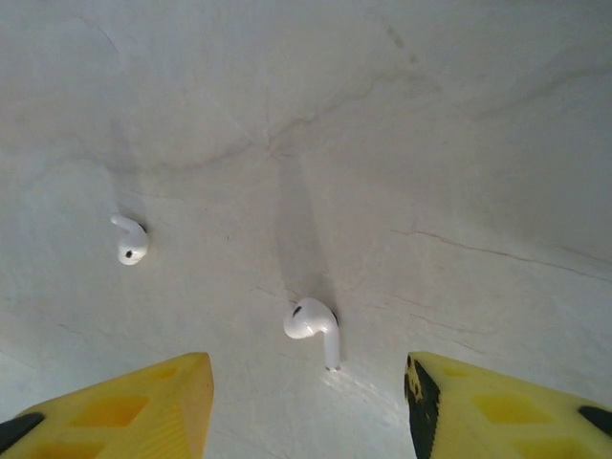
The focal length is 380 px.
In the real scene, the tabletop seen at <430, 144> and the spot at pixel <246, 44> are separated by 97 millimetres, point to point.
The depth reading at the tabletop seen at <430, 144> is 138 millimetres.
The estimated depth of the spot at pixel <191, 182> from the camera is 194 millimetres.
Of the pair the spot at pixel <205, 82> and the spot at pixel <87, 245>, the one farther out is the spot at pixel <87, 245>.
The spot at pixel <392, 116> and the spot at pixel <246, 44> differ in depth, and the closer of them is the spot at pixel <392, 116>.
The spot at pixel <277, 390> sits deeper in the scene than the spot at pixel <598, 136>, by 65 millimetres.
